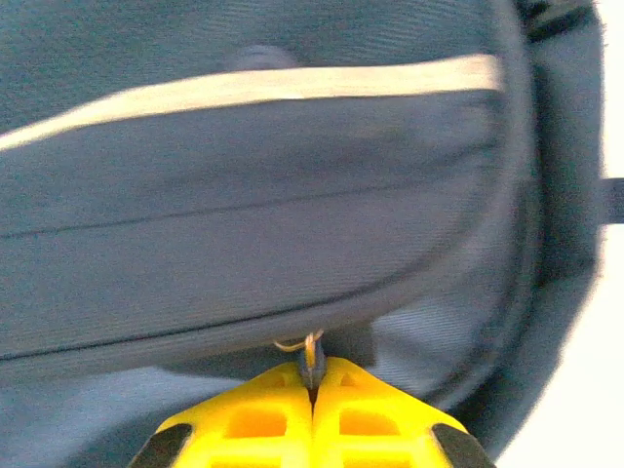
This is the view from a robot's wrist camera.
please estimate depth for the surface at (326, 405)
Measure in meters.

The surface at (326, 405) sits about 0.070 m away.

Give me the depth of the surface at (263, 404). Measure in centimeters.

That's 7.1 cm.

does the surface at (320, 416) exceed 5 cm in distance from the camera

Yes.

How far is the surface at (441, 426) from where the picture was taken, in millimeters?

Its depth is about 63 mm.

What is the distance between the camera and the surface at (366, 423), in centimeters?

Maybe 7.1 cm.

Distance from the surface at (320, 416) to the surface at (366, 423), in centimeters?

Close to 1.1 cm.

